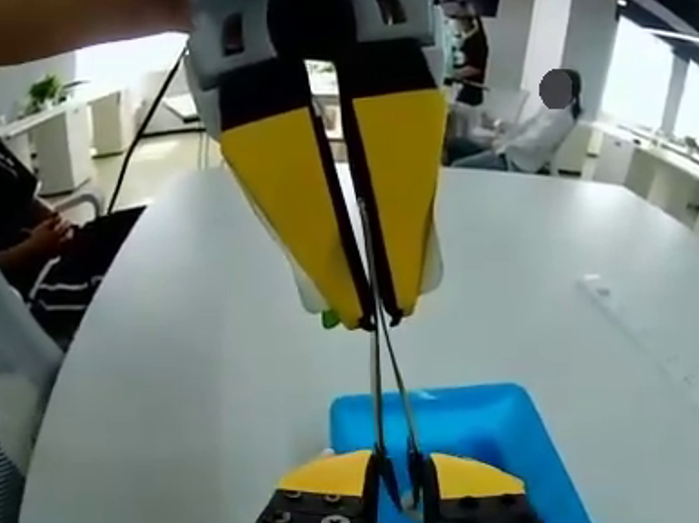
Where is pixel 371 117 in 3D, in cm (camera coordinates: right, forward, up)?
(0.4, 7.9, 3.1)

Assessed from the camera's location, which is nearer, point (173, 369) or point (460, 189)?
point (173, 369)

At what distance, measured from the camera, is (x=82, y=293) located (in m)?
0.694

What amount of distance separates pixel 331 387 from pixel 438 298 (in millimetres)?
160

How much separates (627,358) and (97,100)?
14.098 feet

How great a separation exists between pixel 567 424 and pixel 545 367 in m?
0.065

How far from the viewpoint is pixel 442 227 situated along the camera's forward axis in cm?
53.4

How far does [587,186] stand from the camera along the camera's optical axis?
858 mm

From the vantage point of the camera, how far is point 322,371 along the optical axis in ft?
0.958

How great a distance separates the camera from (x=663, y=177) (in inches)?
87.82

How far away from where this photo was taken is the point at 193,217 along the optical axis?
0.527 meters

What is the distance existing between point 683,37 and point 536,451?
5947 mm

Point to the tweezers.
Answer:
[382,364]

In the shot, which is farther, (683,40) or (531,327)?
(683,40)

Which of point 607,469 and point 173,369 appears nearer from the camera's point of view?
point 607,469

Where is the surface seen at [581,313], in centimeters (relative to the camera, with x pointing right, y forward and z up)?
(25.8, 37.1, -5.6)

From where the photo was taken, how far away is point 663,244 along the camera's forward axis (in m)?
0.579

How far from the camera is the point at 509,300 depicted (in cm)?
38.7
